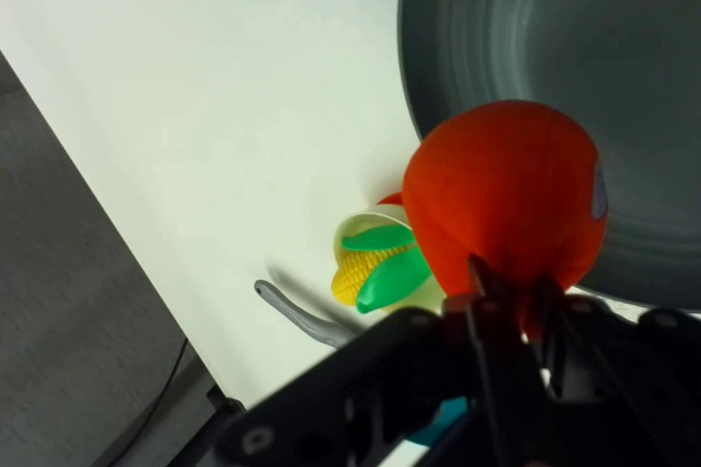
Looking at the round orange-red toy and the gray plate, the one further back is the gray plate.
The round orange-red toy has a width of 6 cm.
